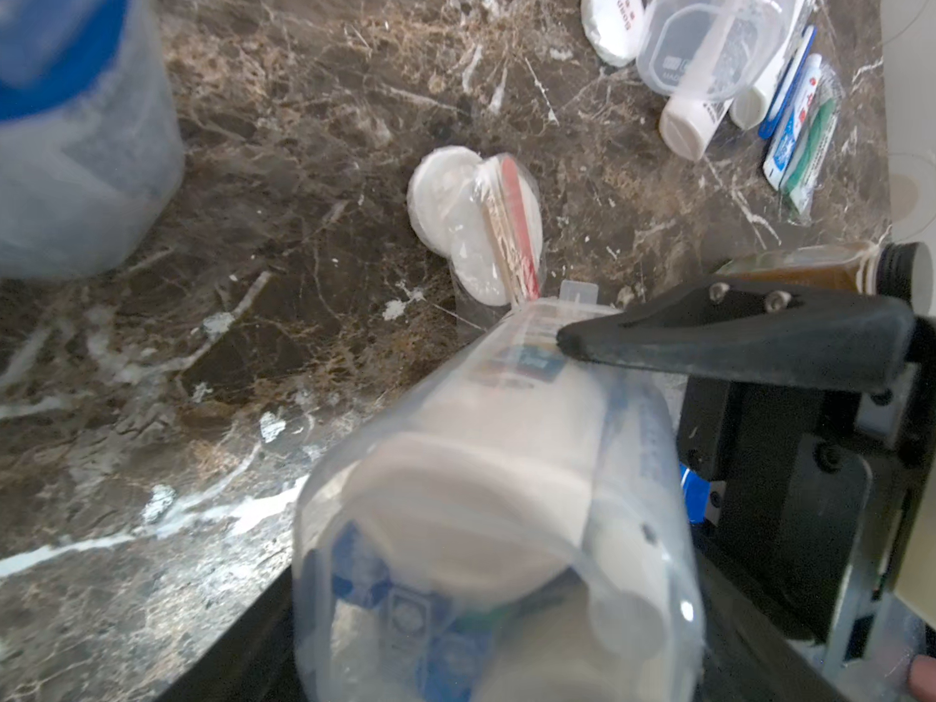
The toothpaste tube at column 786, row 135 — how much sideways and how much up or down to line up (millimetres)? right: 233 and up: 70
In the gripper's frame of reference, is the jar at column 861, row 267 up or down from the jaws' axis, and how much (millimetres)? up: 13
Left/right offset of the jar at column 861, row 267 with respect to the end effector (millimetres)? right: 205
Looking down the gripper's axis, how far ahead of the tips is the jar at column 861, row 267 (millimetres)? Number only. 162
